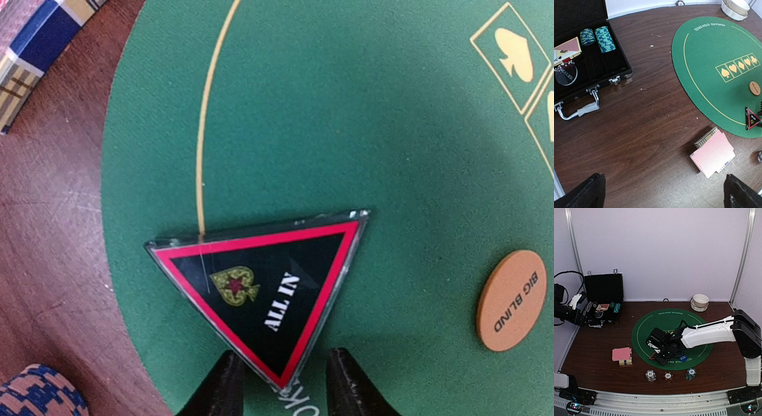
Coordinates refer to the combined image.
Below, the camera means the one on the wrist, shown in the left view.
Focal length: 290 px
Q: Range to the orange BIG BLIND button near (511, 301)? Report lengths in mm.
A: about 100 mm
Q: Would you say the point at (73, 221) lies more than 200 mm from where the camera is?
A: no
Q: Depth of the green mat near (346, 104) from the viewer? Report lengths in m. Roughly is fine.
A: about 0.09 m
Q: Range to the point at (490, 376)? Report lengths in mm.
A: about 104 mm
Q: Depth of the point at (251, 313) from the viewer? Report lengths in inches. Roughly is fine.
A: about 3 in
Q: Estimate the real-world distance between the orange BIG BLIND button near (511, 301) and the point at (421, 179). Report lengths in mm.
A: about 76 mm
